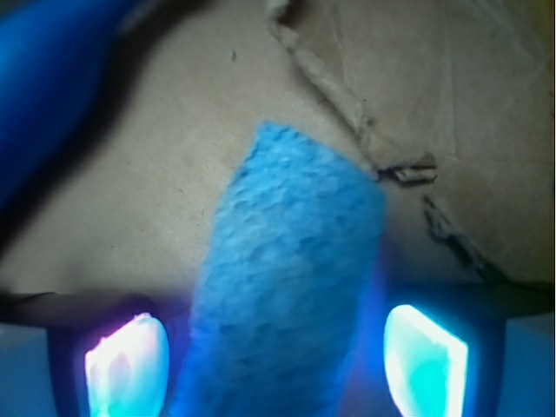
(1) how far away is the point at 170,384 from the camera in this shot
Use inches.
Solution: 3
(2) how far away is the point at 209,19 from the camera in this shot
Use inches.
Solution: 3
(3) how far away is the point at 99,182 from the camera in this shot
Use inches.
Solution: 3
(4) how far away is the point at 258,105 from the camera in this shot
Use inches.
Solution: 3
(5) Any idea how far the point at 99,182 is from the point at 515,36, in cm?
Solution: 12
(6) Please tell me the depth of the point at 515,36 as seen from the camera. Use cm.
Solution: 6
